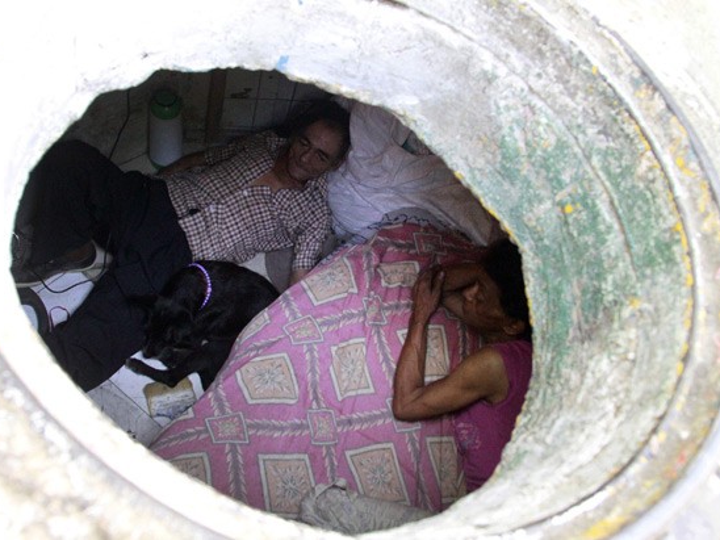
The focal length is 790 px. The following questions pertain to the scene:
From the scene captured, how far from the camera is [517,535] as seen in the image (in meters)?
1.49

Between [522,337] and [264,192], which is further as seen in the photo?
[264,192]

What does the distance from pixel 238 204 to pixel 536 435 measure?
1.98 meters

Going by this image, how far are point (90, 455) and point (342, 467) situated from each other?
1811 mm

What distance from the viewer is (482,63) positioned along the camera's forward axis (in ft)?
6.89

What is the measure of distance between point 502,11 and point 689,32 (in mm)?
492

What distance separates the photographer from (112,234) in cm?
347

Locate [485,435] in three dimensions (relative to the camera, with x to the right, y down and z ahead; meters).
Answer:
(0.46, 0.61, 2.91)

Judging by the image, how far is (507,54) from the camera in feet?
6.75

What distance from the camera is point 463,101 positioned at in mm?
2245

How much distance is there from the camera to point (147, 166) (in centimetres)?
394

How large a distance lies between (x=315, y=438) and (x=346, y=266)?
0.79 m

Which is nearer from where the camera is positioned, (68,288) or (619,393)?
(619,393)

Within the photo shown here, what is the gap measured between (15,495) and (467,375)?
1.77 meters

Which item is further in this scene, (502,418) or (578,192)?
(502,418)

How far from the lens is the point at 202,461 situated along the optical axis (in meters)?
3.01

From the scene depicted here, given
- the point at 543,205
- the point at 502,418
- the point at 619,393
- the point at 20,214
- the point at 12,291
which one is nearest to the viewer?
the point at 12,291

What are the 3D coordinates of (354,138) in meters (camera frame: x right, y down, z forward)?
(-0.03, -0.58, 3.47)

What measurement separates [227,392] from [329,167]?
1.11 meters

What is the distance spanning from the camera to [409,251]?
3582 mm

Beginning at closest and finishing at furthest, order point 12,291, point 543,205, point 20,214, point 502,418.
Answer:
point 12,291 < point 543,205 < point 502,418 < point 20,214

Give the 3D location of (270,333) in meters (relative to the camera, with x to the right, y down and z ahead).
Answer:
(-0.38, 0.27, 3.35)

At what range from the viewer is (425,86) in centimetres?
227
